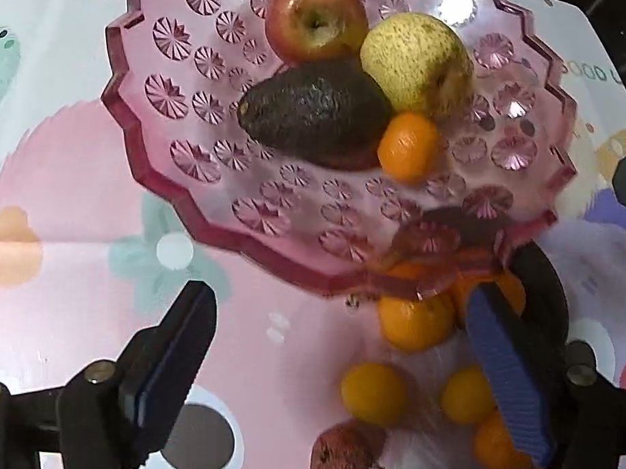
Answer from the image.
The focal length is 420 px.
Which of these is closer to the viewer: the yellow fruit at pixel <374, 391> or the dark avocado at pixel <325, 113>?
Looks like the yellow fruit.
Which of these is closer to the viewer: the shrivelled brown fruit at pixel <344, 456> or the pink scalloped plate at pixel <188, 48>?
Looks like the shrivelled brown fruit.
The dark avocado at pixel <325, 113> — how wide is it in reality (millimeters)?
About 75 mm.
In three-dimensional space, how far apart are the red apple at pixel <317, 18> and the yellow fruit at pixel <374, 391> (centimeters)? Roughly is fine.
Close to 21 cm.
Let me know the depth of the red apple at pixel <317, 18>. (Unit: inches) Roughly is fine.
Roughly 10 in from the viewpoint.
